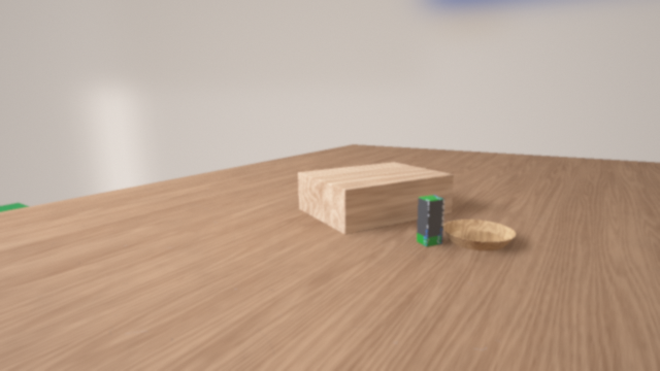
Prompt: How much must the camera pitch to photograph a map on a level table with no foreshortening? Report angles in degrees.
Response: 78°

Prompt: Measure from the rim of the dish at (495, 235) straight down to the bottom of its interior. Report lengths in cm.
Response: 1.1cm

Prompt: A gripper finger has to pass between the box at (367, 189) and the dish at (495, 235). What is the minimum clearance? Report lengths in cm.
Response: 6.3cm

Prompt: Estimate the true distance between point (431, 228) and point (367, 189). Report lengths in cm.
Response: 9.9cm

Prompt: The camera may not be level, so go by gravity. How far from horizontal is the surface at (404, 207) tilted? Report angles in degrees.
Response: 90°

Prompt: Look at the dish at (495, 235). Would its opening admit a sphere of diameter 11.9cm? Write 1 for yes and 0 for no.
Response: 0

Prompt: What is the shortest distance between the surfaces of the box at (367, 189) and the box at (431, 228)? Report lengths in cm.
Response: 6.8cm

